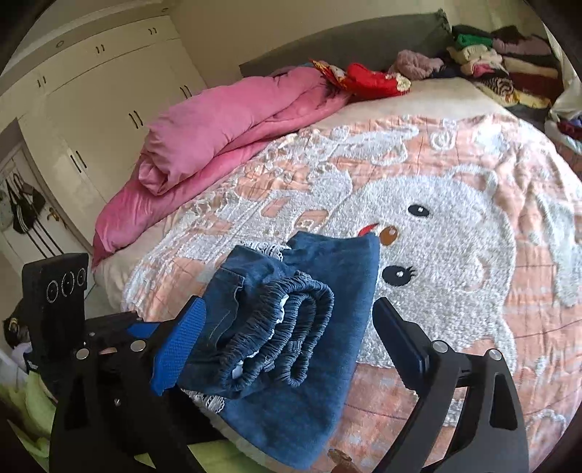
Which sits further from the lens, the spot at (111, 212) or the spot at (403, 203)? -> The spot at (111, 212) is the more distant one.
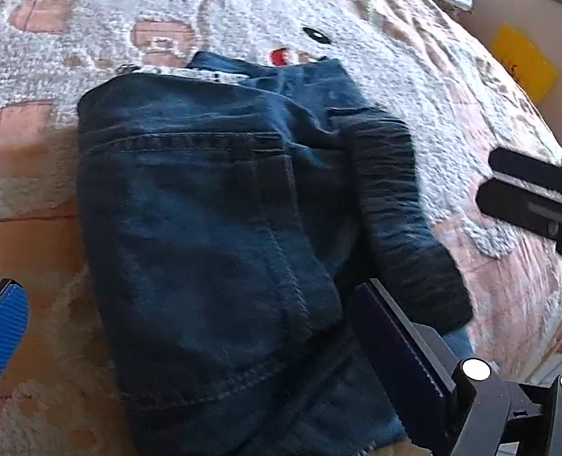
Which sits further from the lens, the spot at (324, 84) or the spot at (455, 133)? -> The spot at (455, 133) is the more distant one.
